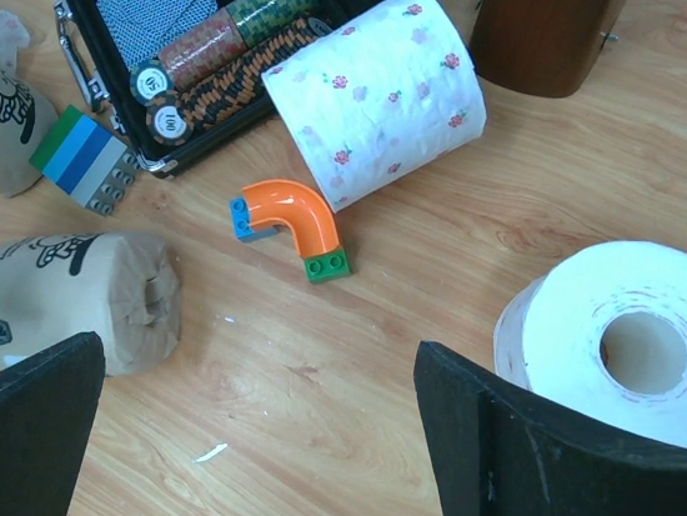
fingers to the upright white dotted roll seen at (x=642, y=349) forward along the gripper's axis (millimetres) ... 64
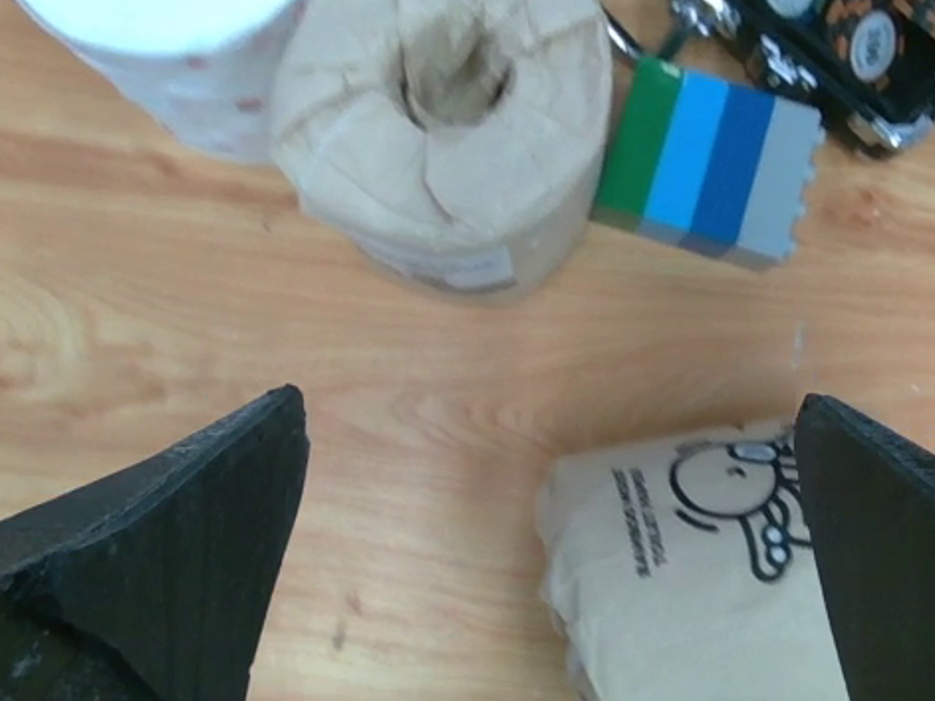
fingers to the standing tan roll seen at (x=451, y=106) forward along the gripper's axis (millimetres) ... 143
